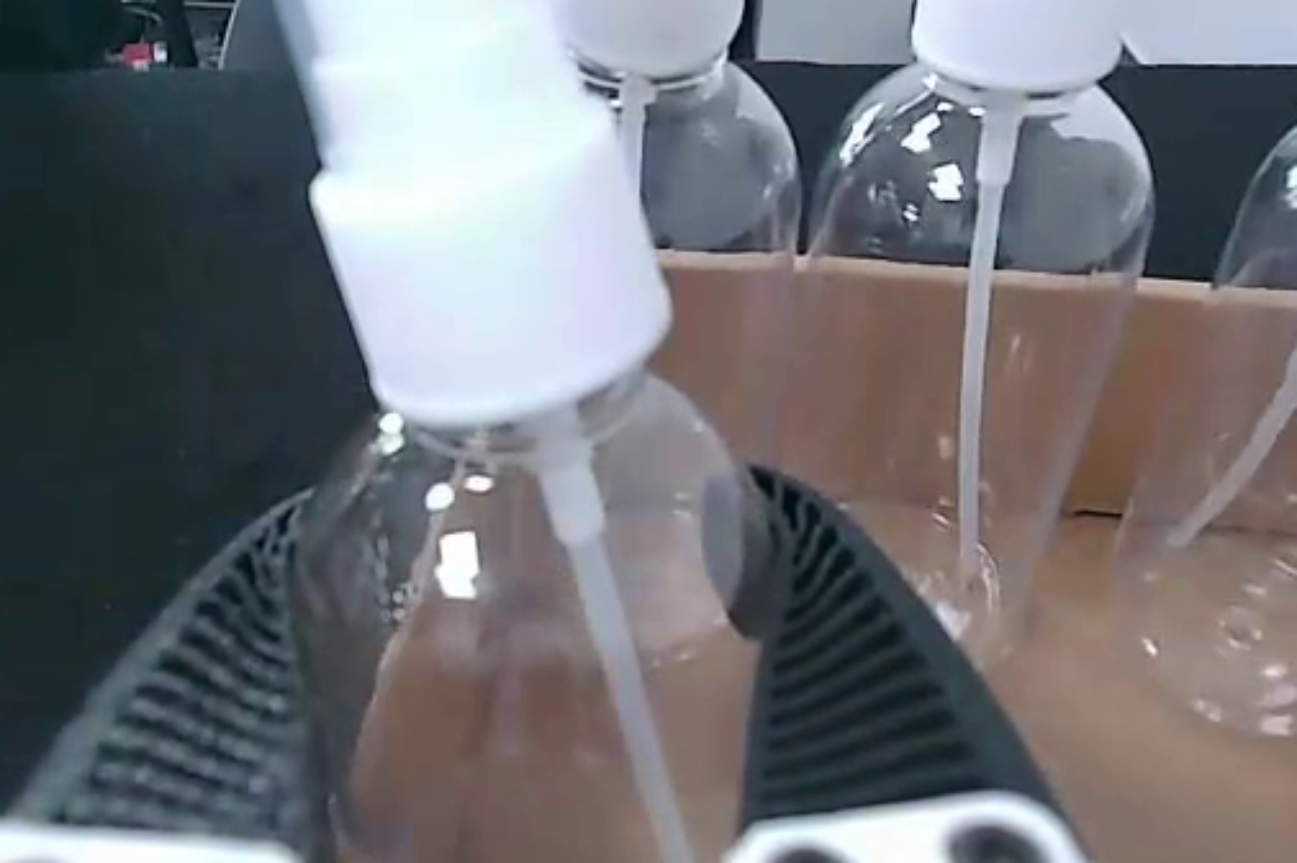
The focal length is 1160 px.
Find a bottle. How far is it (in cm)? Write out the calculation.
Position in the image: (987, 170)
Opposite edges: (854, 111), (1151, 205)
Apparent size = √((1151 - 854)² + (205 - 111)²) = 312 px
Real size ≈ 3.7 cm
Depth = focal length · real size / apparent size = 1160 · 3.7 / 312 = 13.8 cm
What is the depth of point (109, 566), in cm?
20.2
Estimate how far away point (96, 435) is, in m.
0.224
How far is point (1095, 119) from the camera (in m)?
0.135
